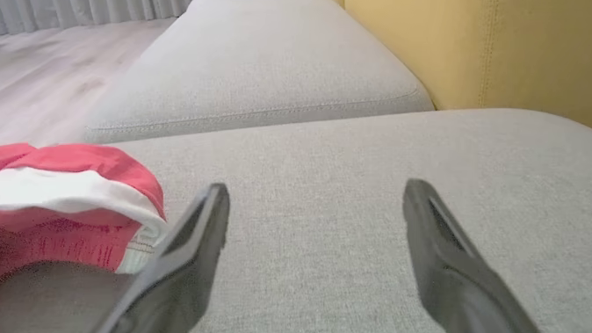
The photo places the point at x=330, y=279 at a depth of 10 inches.
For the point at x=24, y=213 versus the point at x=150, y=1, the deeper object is the point at x=150, y=1.
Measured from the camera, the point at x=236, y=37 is 36 inches away.
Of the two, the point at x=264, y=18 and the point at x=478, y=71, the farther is the point at x=264, y=18.
